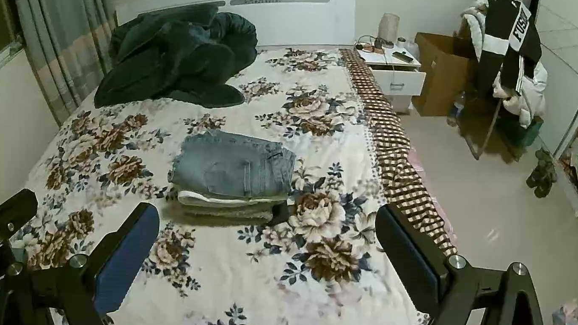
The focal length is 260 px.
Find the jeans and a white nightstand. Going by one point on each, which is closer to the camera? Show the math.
Jeans: pixel (217, 162), depth: about 75.7 cm
White nightstand: pixel (398, 78), depth: about 169.2 cm
Depths: 75.7 < 169.2
Closer: jeans
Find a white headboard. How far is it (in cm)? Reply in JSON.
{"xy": [288, 11], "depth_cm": 178.8}
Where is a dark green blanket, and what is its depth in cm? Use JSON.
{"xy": [182, 53], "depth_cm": 126.1}
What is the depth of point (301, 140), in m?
1.074
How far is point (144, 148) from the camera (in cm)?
107.1
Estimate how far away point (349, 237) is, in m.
0.714
